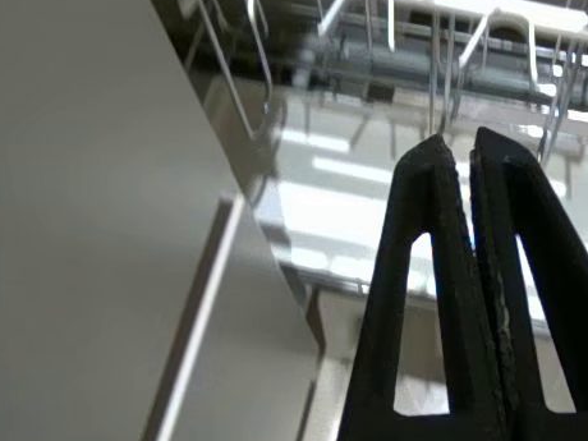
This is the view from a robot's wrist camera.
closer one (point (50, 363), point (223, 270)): point (50, 363)
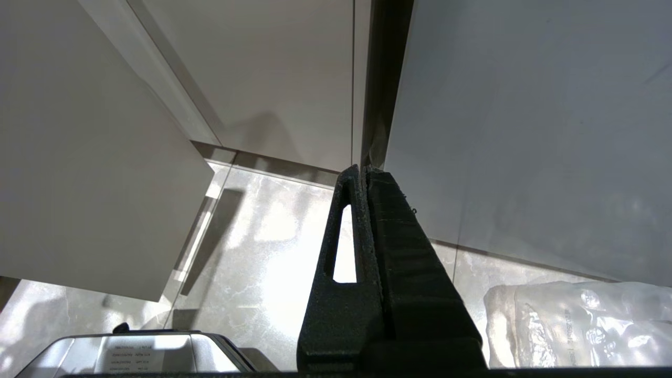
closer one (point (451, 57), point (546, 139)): point (451, 57)
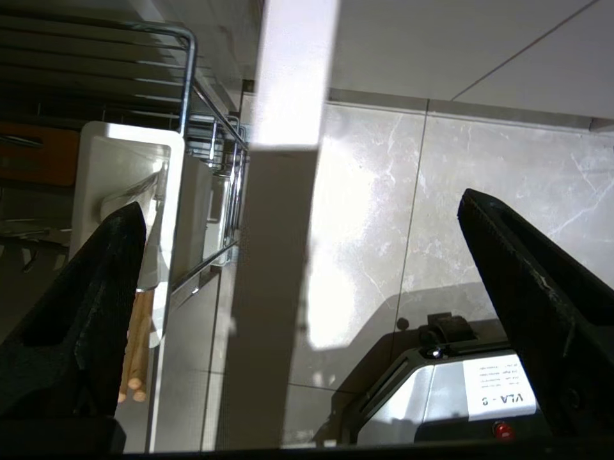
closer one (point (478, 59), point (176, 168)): point (176, 168)
